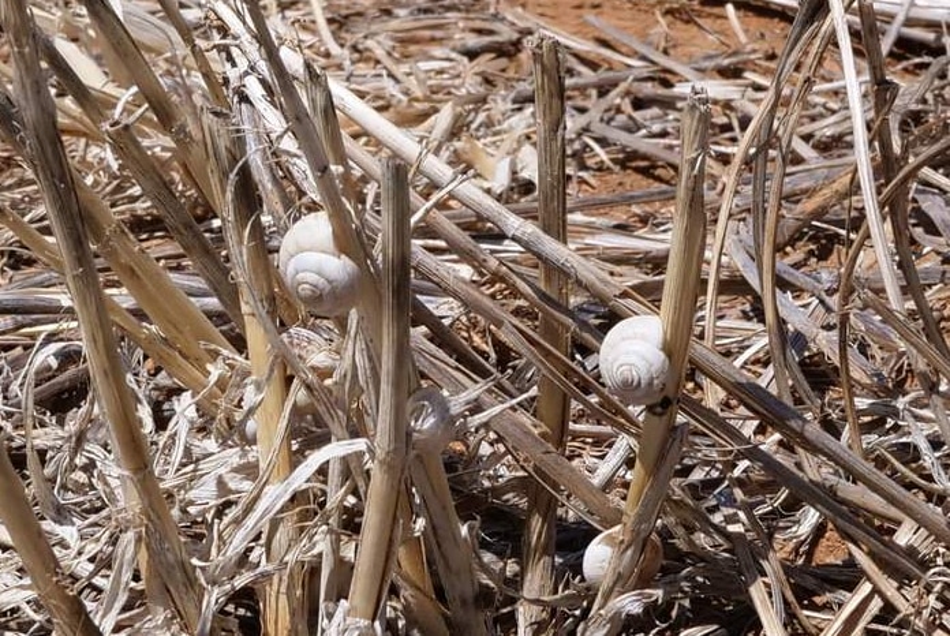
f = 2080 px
End to end, the white snail shell near (318, 268) spans about 1.4 cm.
The segment joining the white snail shell near (318, 268) and the dry stalk near (672, 339) has a length of 5.3 cm.
